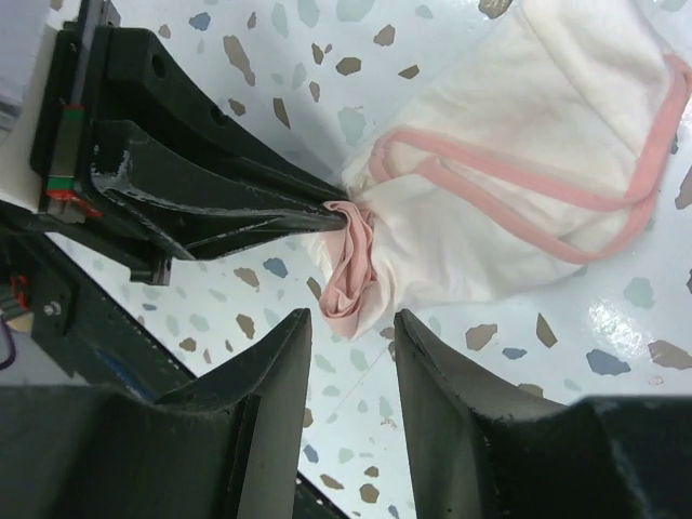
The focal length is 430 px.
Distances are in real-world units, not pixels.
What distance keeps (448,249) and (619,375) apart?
102 mm

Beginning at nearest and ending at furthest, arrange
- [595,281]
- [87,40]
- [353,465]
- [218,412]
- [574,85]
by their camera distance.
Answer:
[218,412], [87,40], [574,85], [595,281], [353,465]

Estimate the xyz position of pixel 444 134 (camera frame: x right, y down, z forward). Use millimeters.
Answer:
(42, -62, 199)

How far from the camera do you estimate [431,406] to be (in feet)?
0.27

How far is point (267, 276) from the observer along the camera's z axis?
0.915 ft

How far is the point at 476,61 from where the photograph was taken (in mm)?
185

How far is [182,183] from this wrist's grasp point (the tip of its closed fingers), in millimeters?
77

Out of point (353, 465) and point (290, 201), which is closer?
point (290, 201)

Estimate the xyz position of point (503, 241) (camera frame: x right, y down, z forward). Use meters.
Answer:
(0.068, -0.011, 0.194)

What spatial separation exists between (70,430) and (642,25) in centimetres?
20.9

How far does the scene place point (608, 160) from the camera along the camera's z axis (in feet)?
0.58

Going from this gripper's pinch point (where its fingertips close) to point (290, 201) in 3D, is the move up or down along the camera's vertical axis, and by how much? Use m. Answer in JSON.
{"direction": "up", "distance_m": 0.047}

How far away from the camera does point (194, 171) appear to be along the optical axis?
157mm

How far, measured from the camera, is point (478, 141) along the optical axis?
0.638 ft

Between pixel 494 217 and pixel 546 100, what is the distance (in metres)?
0.05

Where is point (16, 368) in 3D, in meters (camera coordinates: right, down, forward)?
(-0.384, 0.116, 0.477)

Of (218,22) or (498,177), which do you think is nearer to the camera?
(498,177)

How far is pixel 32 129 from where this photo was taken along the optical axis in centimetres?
12.3

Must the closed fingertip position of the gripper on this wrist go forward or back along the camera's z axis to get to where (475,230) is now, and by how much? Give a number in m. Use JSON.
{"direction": "forward", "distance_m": 0.051}

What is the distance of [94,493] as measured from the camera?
0.03 m

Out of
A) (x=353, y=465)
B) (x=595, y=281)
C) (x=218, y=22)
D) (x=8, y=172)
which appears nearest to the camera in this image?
(x=8, y=172)

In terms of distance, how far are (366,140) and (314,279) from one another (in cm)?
9.1

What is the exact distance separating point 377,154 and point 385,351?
0.384ft

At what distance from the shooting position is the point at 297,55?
22.2 cm

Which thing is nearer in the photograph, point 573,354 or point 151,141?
point 151,141

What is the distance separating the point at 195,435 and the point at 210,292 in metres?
0.28

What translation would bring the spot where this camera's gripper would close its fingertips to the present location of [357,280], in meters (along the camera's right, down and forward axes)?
(0.003, -0.011, 0.068)
